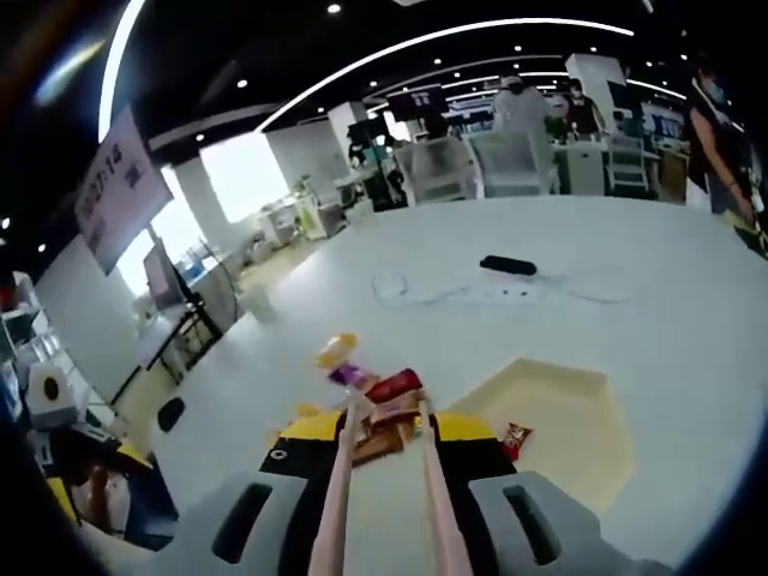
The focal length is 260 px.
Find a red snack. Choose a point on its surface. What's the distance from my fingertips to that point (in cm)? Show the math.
Where the fingertips would meet: pixel (409, 400), depth: about 12.8 cm
Red snack: pixel (393, 387), depth: about 31.8 cm
Forward = object depth - fingertip depth = 31.8 - 12.8 = 19.0 cm
Right of the fingertips: about -0.5 cm
Down from the fingertips: about 6.2 cm
Straight-line distance = sqrt(forward^2 + right^2 + down^2) = sqrt(19.0^2 + (-0.5)^2 + 6.2^2) = 20.0 cm
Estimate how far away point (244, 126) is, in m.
3.715
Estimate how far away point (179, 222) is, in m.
3.078
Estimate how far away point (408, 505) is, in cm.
19.3
